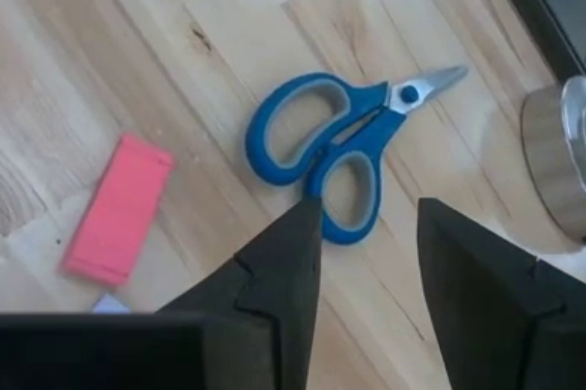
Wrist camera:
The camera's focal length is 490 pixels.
I want to know the distance between the gripper fingertips and the small pink eraser.
[a] 46 mm
[b] 185 mm
[c] 372 mm
[d] 92 mm
Answer: [d] 92 mm
Work out how far left or right the scissors is from the claw.
Answer: right: 18 mm
How far must I push the gripper forward so the fingertips line up with the scissors?
[a] 598 mm
[b] 296 mm
[c] 147 mm
Answer: [c] 147 mm
